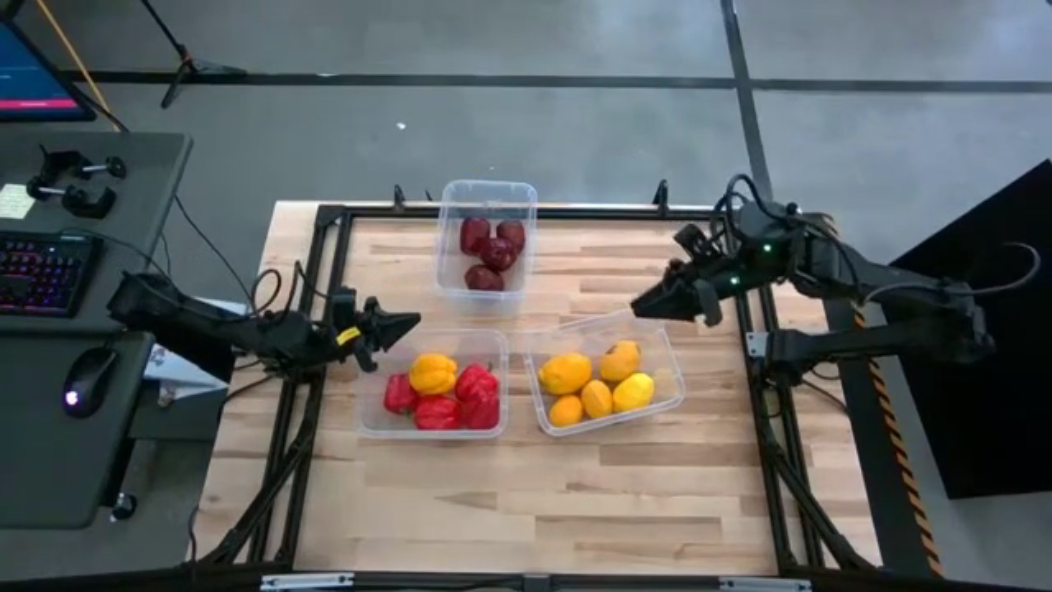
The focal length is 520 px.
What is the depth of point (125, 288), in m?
0.85
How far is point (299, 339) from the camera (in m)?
0.78
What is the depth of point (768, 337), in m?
0.95
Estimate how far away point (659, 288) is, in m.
0.74
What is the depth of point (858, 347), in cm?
82.0
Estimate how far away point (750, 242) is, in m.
0.64
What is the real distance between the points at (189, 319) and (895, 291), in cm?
101.3
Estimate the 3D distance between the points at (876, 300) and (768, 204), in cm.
20.9
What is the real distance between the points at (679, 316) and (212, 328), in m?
0.72
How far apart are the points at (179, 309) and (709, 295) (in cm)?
79.3
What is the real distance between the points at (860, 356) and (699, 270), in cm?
36.6
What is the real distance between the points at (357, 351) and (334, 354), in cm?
9.1
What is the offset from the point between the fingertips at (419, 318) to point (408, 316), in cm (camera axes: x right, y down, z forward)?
-1.8, -0.3, -0.3
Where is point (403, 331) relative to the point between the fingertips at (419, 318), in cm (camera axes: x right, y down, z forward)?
-2.5, 2.1, -0.9
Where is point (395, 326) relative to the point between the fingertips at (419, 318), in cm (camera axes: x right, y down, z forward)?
-3.7, 1.3, -1.6
